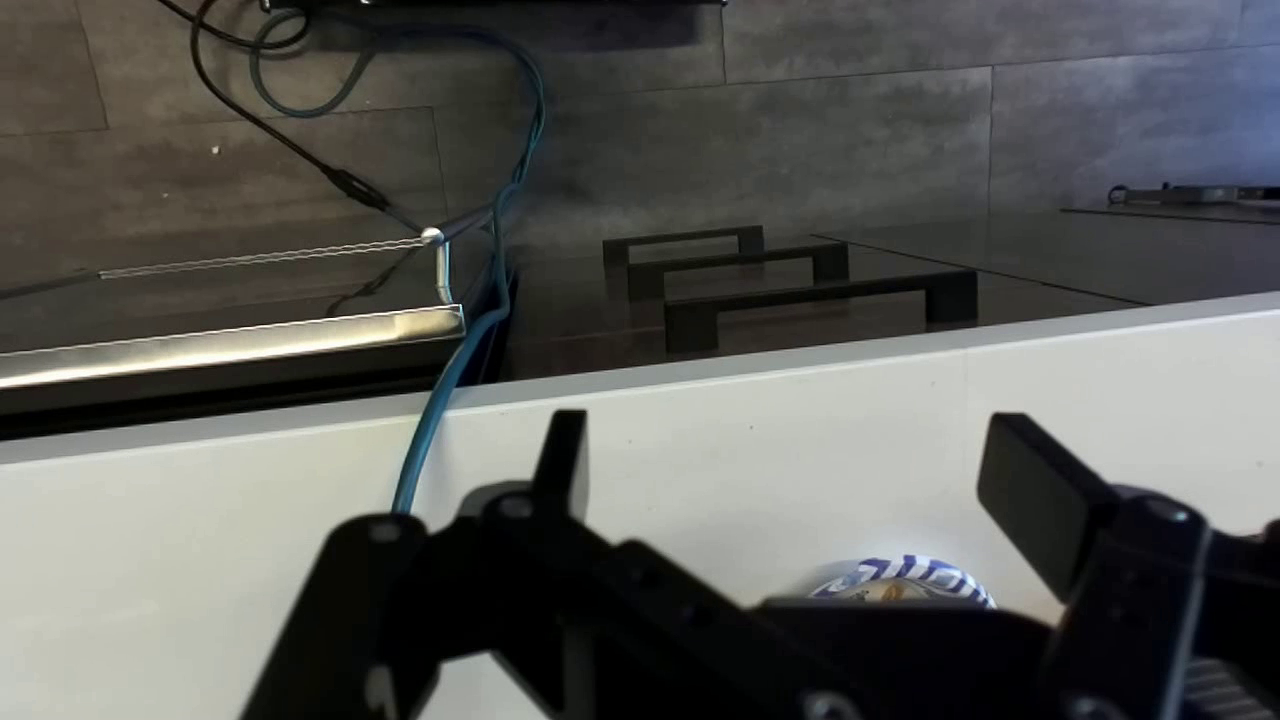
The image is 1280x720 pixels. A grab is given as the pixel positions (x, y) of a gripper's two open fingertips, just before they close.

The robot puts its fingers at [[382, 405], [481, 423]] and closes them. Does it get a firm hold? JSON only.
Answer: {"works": true}

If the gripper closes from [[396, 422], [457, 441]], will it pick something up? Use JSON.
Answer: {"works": true}

